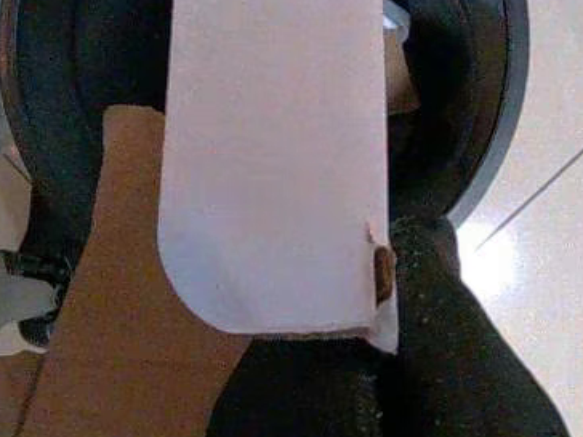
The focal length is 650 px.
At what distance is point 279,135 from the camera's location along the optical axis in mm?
65

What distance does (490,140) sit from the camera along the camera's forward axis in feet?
1.042

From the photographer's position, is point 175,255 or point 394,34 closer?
point 175,255

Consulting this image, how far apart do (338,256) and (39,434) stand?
16.3 cm

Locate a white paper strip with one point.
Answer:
[274,93]

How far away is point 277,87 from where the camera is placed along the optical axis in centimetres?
6.6

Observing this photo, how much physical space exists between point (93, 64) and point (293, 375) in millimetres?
327

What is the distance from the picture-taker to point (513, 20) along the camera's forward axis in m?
0.308

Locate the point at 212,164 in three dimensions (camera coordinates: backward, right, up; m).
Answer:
(-0.065, -0.008, 0.005)

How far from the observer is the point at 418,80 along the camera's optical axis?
1.631ft

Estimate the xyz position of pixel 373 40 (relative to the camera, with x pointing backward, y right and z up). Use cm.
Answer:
(-6.7, 0.9, 1.9)

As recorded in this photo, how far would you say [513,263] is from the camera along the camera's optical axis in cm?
55.1

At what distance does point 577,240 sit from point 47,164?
0.427 m

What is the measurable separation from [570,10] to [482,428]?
1.817 ft

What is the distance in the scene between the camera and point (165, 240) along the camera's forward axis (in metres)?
0.065

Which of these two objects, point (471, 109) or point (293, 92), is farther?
point (471, 109)

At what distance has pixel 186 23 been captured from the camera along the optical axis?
0.071 meters
